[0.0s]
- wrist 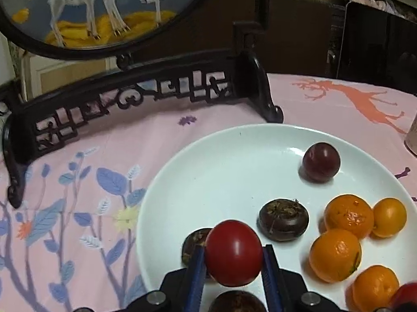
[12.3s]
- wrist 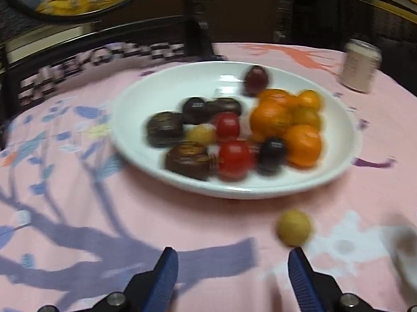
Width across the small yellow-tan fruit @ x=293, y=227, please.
About 1.0 inches
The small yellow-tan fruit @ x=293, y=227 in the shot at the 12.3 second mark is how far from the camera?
About 6.3 inches
